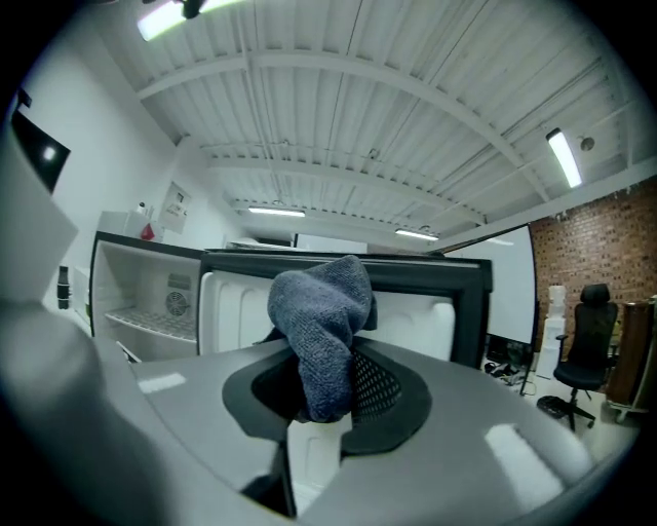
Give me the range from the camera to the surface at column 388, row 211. 321 cm from the camera.
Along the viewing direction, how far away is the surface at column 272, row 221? Close to 374 cm.
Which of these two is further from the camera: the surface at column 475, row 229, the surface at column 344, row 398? That would be the surface at column 475, row 229.
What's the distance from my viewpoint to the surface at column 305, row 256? 16 cm from the camera.
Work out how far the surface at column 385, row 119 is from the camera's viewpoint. About 128 cm from the camera.
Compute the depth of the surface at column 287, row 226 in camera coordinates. I'd estimate 377 cm.
